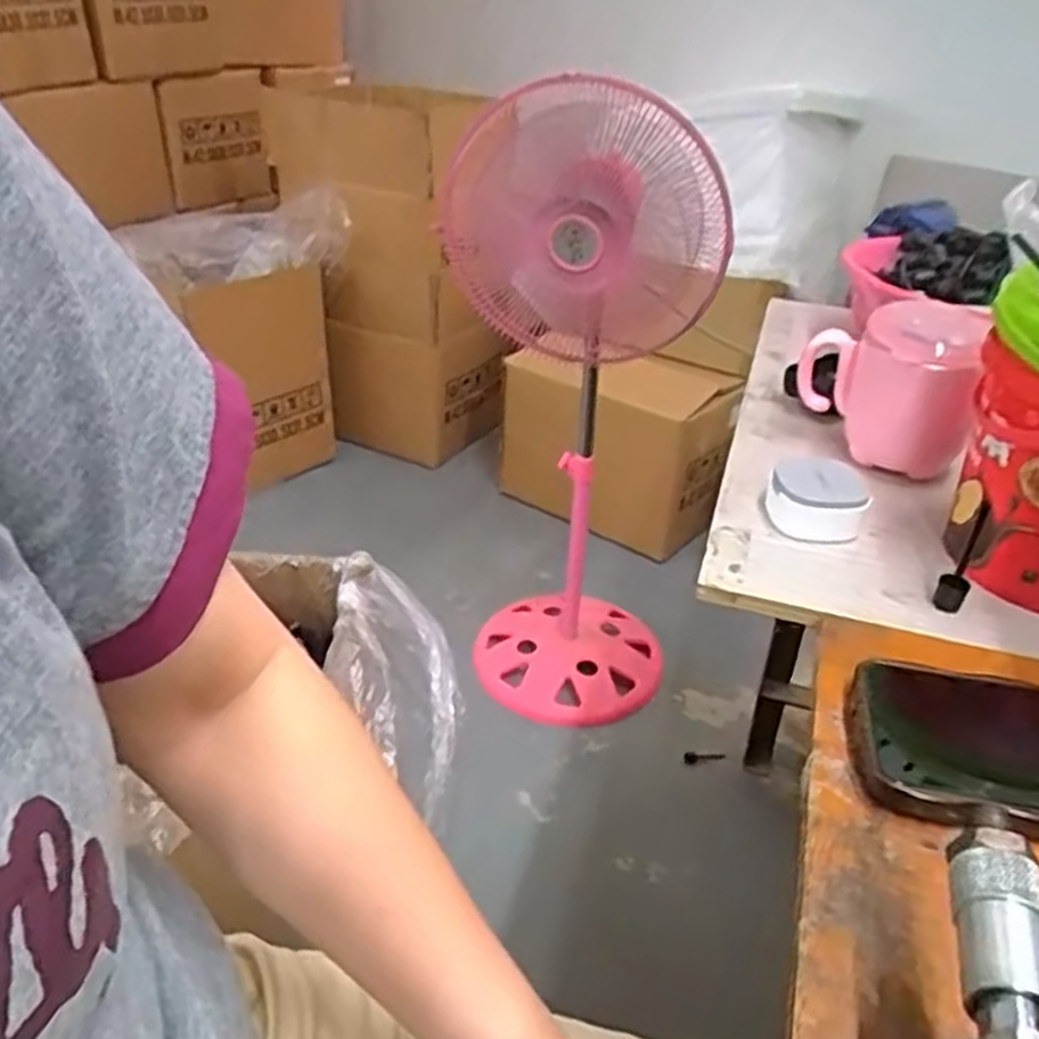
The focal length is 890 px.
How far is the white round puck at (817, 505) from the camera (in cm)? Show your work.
Edges: (763, 499), (871, 499)
Real size ≈ 6.4 cm
Size in the image = 871 - 763 = 108 px
Distance from the camera = focal length · real size / size in the image = 890 · 6.4 / 108 = 52.7 cm
